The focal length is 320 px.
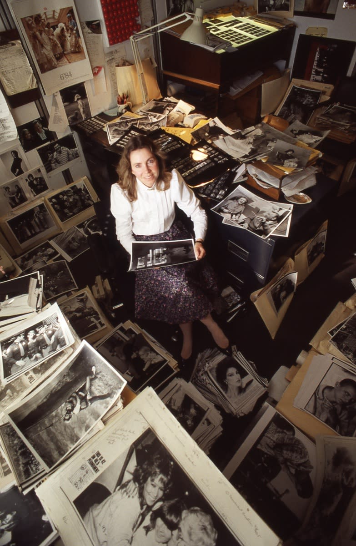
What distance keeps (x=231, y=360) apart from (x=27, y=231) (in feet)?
5.80

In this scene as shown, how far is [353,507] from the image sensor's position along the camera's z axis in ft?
3.39

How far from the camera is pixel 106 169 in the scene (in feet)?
7.60

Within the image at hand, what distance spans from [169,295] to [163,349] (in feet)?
1.14

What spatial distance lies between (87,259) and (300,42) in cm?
257

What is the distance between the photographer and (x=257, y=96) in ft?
9.32

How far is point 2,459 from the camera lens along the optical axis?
95cm

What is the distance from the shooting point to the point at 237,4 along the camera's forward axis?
2.71 m

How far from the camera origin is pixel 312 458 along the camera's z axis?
51.1 inches

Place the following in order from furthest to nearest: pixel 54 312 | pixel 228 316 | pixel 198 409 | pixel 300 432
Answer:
pixel 228 316 → pixel 198 409 → pixel 300 432 → pixel 54 312

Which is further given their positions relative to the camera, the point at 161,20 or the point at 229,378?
the point at 161,20

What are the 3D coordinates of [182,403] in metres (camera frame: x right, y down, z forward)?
(0.02, 0.70, 1.74)

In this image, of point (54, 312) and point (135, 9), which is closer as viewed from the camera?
point (54, 312)

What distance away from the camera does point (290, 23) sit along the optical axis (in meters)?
2.65

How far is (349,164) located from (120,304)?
7.08 feet

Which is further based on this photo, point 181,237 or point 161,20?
point 161,20

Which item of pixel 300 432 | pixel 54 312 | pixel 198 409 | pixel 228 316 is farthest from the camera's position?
pixel 228 316

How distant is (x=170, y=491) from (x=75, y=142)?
2.39 meters

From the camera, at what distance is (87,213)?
276 cm

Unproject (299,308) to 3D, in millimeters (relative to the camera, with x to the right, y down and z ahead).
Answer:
(829, 241, 2219)

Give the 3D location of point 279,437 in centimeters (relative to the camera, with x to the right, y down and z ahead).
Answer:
(43, 70, 138)

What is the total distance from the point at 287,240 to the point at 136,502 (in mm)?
1522

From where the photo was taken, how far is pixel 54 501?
30.8 inches
